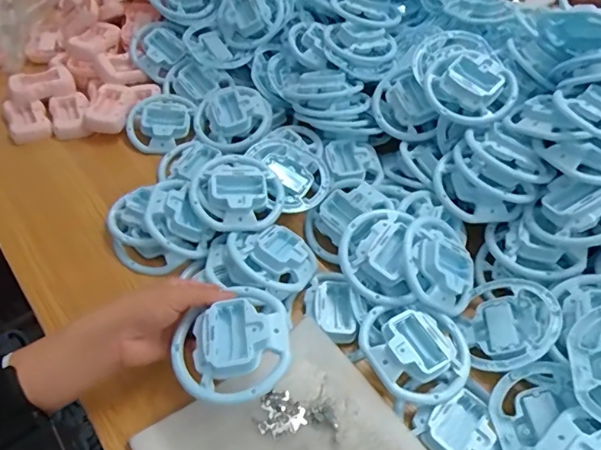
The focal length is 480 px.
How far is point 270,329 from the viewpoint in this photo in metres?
0.395

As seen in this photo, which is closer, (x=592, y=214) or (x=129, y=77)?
(x=592, y=214)

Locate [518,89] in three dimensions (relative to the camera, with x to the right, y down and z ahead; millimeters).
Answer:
(248, -155, 561)

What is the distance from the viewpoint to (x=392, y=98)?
61.0 cm

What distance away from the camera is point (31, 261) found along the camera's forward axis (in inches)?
20.38

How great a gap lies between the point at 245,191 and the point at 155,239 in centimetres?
11.1

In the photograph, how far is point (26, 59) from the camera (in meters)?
0.721

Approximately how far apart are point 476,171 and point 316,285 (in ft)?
0.702

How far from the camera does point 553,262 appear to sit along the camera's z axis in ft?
1.685

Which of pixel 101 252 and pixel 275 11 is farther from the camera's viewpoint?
pixel 275 11

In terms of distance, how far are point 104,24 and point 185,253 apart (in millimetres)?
444

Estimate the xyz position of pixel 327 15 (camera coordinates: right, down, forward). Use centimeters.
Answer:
(4.0, -31.9, 73.0)

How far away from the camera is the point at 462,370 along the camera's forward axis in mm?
453

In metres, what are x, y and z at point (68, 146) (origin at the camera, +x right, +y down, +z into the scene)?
(-0.316, -0.107, 0.635)

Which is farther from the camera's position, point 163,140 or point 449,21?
point 449,21

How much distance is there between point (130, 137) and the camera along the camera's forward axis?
634 mm

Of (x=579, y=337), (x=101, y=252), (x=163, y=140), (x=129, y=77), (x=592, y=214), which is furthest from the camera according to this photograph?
(x=129, y=77)

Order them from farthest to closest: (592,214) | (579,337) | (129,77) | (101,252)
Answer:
(129,77) > (101,252) > (592,214) > (579,337)

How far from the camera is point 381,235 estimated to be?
0.490 meters

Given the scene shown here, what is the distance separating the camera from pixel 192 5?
28.68 inches

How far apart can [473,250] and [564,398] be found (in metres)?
0.179

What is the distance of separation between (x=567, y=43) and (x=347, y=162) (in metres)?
0.296

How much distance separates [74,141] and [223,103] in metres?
0.210
